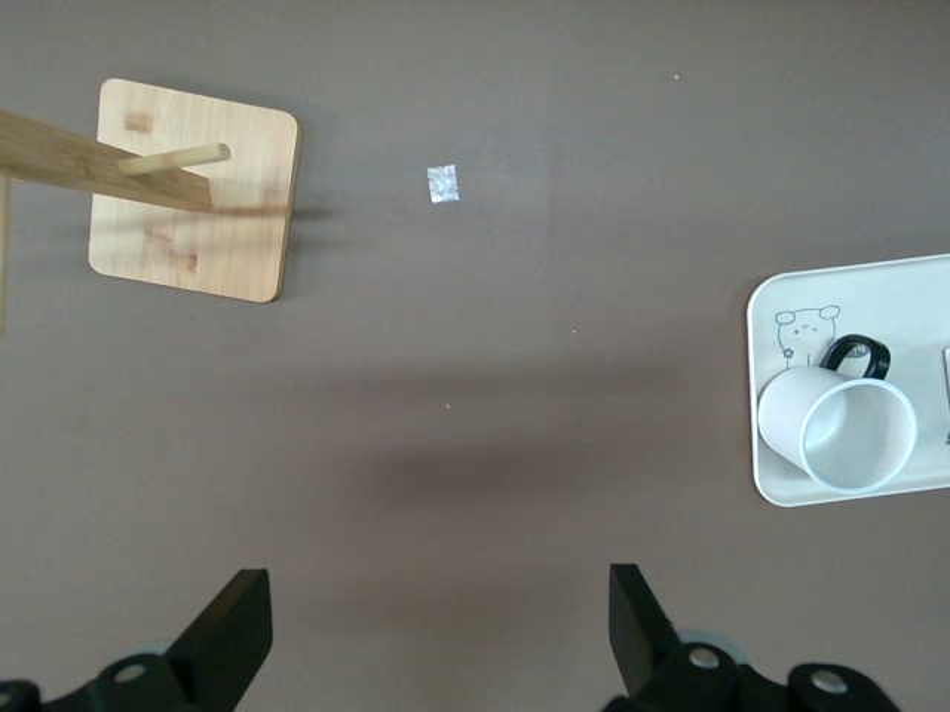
Question: By how much, and which way, is the small scrap at (x=443, y=184) off to the side of the gripper?
A: left by 0.8 inches B: right by 0.8 inches
Answer: A

Question: Distance, please: fingertips to the rack at (x=193, y=206).
A: 16.4 inches B: 27.9 inches C: 9.6 inches
Answer: A

Question: Tell me the along-axis distance from the gripper's tips to the small scrap at (x=443, y=184).
A: 8.9 inches B: 20.4 inches C: 13.5 inches
Answer: C

Question: As the gripper's camera sees it, which way, up or down, to aim at the small scrap at (x=443, y=184)?
A: down B: up
Answer: B

